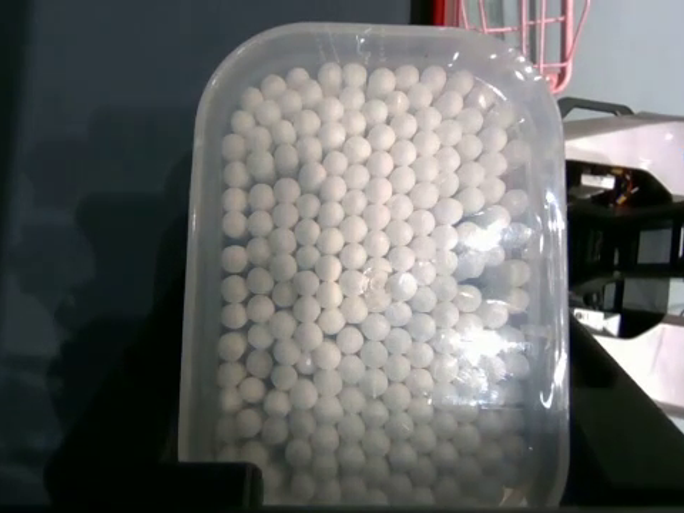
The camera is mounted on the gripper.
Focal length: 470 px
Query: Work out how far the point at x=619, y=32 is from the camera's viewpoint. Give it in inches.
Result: 44 inches
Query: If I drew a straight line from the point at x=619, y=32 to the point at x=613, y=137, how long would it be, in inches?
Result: 14 inches
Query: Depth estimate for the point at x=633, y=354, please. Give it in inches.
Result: 36 inches
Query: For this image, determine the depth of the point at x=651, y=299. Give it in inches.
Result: 39 inches
